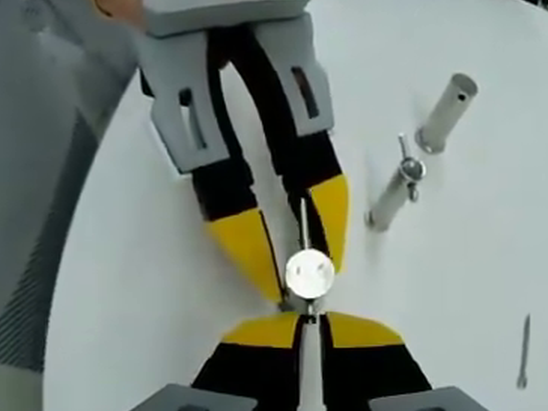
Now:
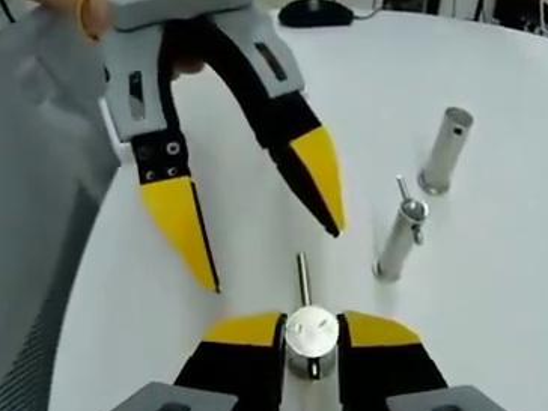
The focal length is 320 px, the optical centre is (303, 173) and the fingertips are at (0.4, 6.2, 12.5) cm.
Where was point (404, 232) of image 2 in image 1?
[400, 188]
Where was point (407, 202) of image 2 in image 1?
[406, 161]
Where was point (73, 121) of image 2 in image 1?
[71, 51]
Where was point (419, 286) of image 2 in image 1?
[405, 241]
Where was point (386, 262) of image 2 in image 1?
[378, 213]
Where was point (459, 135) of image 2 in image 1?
[462, 101]
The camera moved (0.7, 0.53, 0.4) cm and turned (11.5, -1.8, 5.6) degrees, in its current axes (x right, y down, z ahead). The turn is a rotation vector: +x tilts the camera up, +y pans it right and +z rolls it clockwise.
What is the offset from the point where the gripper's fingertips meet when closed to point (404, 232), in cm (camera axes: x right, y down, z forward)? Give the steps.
Match in image 1: (400, 188)
Lens distortion: too large to triangulate
Estimated depth ≈ 14.0 cm
Right of the camera ≈ 4.6 cm
Down from the camera ≈ 2.7 cm
Offset = (right, down, depth) − fingertips = (4.6, 2.7, 14.0) − (0.4, 6.2, 12.5) = (4.2, -3.5, 1.5) cm
Would closing now pinch that exact spot? no
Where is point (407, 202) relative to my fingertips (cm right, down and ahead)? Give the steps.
Match in image 1: (406, 161)
Lens distortion: small
With the camera's turn undone = (406, 161) rotated by (-11.5, 1.8, -5.6) degrees = (420, 215)
Parallax in x = 420 − 407 = 13 px
Pixels from centre = 420 − 303 = 117 px
Depth = (focal length × move right − pixels from centre × move ahead) / parallax = (320 × 0.7 − 117 × 0.4) / 13 = (224 − 46.8) / 13 = 177.2 / 13 = 13.6 cm
Right of the camera ≈ 4.6 cm
Down from the camera ≈ 1.3 cm
Offset = (right, down, depth) − fingertips = (4.6, 1.3, 13.6) − (0.4, 6.2, 12.5) = (4.2, -4.9, 1.1) cm
Would closing now pinch that exact spot? no
